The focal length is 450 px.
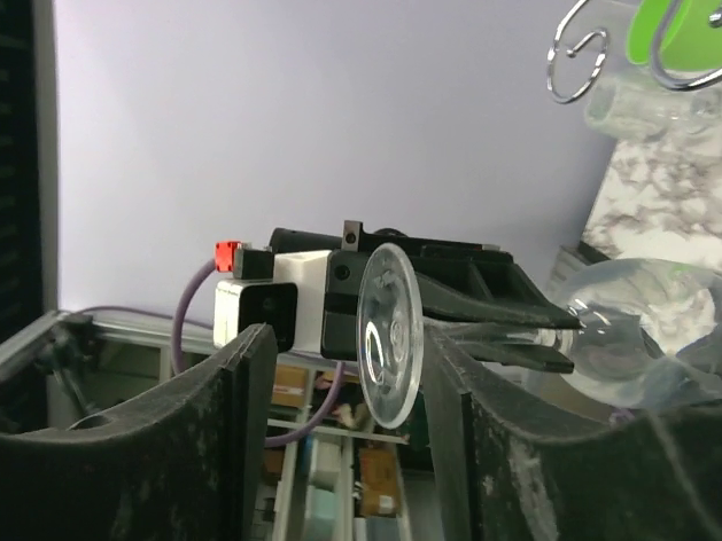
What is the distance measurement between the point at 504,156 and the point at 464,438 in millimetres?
783

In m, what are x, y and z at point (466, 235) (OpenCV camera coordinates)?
(0.195, -0.064, 0.829)

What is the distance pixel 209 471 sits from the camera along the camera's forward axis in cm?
7.9

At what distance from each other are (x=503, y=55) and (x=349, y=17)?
10.01 inches

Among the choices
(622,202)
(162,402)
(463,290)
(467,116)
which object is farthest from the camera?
(467,116)

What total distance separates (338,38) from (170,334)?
589mm

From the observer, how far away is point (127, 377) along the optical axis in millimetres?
3301

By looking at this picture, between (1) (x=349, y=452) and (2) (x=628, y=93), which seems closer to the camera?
(2) (x=628, y=93)

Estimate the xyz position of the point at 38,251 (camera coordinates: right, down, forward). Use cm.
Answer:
(-203.1, -11.9, 280.9)

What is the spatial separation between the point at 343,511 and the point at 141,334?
2536 mm

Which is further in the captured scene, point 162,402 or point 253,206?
point 253,206

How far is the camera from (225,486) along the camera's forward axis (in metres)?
0.088

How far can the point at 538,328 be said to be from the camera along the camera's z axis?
0.176 metres

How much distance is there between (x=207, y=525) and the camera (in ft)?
0.259

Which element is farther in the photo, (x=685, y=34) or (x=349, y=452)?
(x=349, y=452)

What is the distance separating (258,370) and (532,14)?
31.04 inches

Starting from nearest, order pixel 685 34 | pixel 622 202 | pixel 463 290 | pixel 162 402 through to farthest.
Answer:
pixel 162 402 → pixel 463 290 → pixel 685 34 → pixel 622 202

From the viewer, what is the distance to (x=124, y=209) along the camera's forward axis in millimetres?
798

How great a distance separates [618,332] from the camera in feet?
0.696

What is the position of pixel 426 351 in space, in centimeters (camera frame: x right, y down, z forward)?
(1.7, 2.1, 11.7)

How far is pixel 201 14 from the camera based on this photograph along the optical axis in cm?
69.5

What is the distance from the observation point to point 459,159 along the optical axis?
30.76 inches

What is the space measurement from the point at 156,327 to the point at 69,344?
14.0 centimetres
